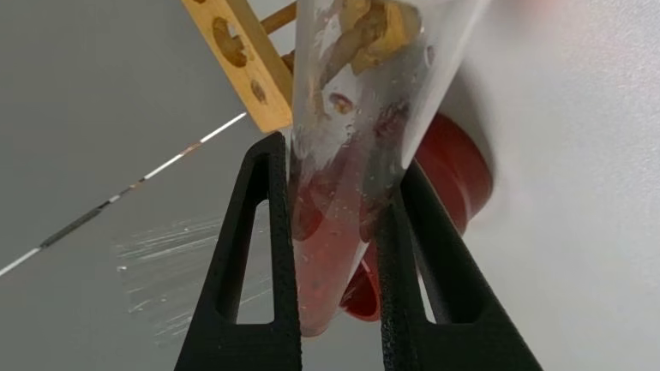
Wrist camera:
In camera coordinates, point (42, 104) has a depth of 372 mm.
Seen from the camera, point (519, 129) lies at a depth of 258 mm.
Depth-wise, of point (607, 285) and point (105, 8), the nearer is point (607, 285).
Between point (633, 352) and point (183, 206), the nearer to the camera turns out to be point (633, 352).
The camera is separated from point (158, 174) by 413 mm.
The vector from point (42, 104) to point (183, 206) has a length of 125 mm.
